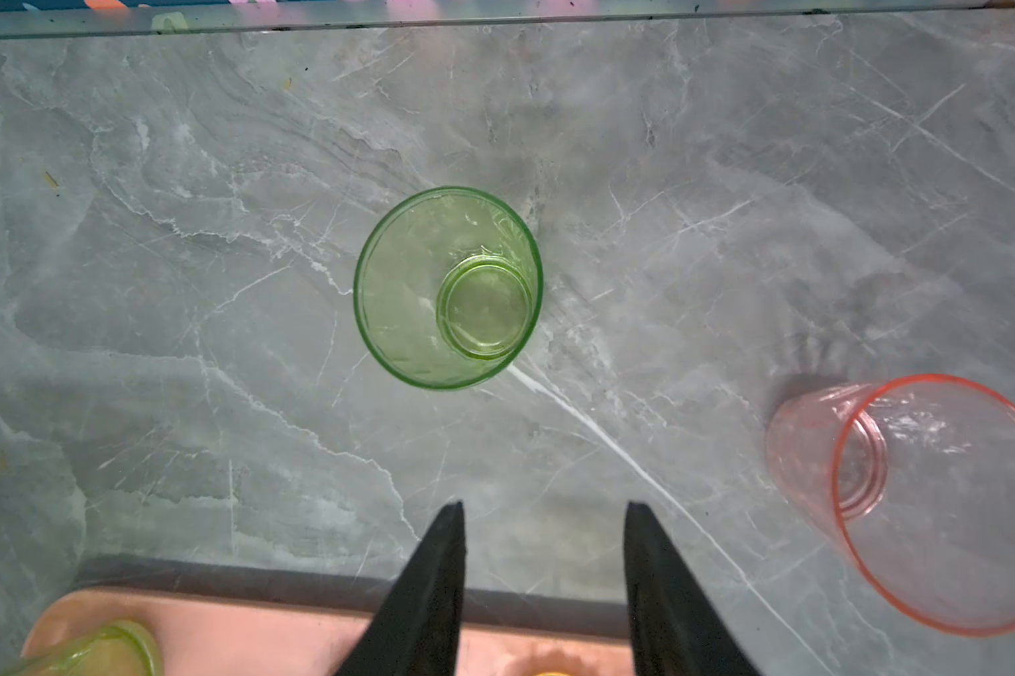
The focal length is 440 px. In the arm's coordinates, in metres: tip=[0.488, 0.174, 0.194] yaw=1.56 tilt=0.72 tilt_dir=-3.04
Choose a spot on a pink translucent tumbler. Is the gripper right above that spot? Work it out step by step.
Pink translucent tumbler: pixel (919, 470)
Going straight down, the gripper lands at: (565, 440)
Gap right in the picture ~ 0.192 m
Gap up in the picture ~ -0.014 m
Picture right, in the arm's axes = (cos(yaw), sin(yaw)) = (cos(1.56), sin(1.56)) = (0.011, 1.000)
Picture up, in the arm's axes = (-sin(yaw), cos(yaw)) = (-1.000, 0.011)
Move = gap right * picture right + gap up * picture up = 0.192 * (0.011, 1.000) + (-0.014) * (-1.000, 0.011) = (0.016, 0.192) m
New position = tip + move = (0.488, 0.174) + (0.016, 0.192) = (0.504, 0.366) m
Length of the move = sqrt(0.016**2 + 0.192**2) = 0.193 m
Lined up (within 0.02 m)? 0.193 >= 0.02, so no
